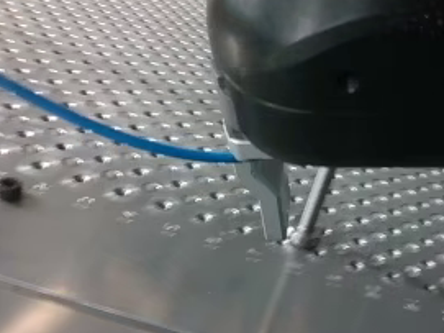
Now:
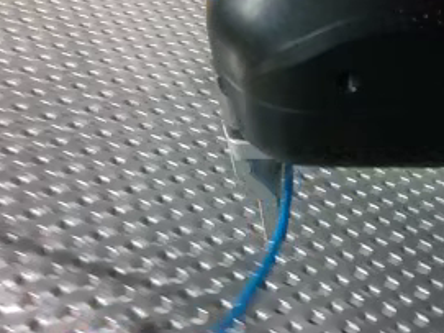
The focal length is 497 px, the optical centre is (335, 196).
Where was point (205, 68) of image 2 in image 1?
hidden
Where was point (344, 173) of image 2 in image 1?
hidden
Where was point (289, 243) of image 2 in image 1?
hidden
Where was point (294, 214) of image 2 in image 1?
hidden
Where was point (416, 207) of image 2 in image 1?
hidden
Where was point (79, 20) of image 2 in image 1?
out of view
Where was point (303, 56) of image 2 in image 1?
on the gripper
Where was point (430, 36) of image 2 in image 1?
on the gripper
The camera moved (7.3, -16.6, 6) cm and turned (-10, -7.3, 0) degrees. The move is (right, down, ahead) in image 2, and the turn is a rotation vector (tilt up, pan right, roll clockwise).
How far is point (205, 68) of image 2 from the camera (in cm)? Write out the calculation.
Match in image 1: hidden, so can't triangulate
Depth by eye ≈ 42.9 cm
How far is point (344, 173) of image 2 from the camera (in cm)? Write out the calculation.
Match in image 1: hidden, so can't triangulate
Depth by eye ≈ 37.6 cm
